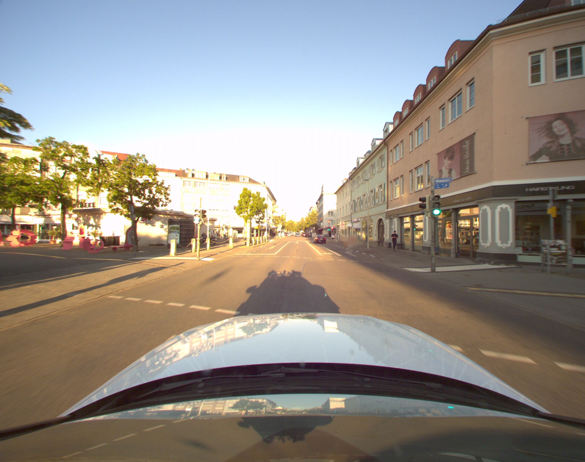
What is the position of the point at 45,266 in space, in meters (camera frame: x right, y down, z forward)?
(-10.65, 1.55, 9.30)

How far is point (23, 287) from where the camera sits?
5.98m

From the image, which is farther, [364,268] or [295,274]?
[364,268]

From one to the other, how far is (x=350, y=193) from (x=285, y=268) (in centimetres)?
3234

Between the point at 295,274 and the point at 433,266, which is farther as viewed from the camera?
the point at 433,266

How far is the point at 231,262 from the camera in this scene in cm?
1189

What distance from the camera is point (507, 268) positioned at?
9.43 metres

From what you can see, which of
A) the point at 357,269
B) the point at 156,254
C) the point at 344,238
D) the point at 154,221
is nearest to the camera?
the point at 357,269

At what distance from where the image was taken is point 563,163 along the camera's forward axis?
9.63 m

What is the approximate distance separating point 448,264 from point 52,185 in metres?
31.6

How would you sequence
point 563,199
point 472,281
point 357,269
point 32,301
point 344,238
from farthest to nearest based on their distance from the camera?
point 344,238
point 563,199
point 357,269
point 472,281
point 32,301

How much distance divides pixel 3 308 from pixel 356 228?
114ft

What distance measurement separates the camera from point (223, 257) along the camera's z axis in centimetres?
1497

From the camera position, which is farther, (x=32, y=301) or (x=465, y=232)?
(x=465, y=232)

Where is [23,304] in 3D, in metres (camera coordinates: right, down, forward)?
(-6.10, 1.65, 4.88)

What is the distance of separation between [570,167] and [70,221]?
42457 mm

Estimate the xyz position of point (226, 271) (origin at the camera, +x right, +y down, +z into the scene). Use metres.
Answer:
(-2.82, 1.67, 8.82)

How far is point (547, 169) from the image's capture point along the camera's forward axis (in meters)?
9.82

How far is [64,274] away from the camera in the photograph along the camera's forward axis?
26.2ft

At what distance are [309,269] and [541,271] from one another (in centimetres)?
901

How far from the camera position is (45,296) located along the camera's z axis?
533cm

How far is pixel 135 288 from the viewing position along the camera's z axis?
21.1 feet

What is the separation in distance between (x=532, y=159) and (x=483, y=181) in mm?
1843
